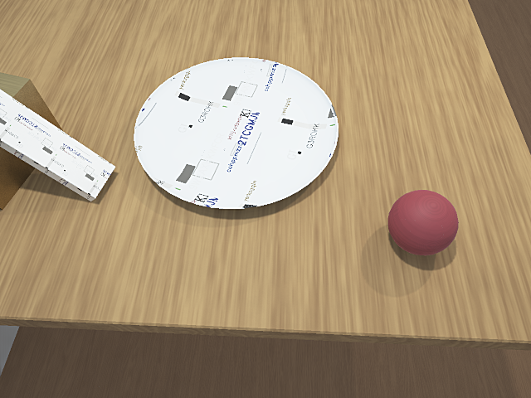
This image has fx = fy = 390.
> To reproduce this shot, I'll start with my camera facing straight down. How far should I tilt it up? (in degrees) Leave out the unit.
33
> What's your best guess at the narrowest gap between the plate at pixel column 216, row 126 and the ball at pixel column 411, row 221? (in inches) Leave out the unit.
3.5
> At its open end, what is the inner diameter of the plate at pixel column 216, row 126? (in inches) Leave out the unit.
9.9
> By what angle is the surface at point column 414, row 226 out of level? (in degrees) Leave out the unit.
49
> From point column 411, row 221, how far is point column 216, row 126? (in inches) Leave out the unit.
10.7
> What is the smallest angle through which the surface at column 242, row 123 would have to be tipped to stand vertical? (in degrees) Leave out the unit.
90
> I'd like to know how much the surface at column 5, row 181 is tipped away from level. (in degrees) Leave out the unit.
90
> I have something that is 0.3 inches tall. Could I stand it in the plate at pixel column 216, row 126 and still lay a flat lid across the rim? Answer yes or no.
Yes.
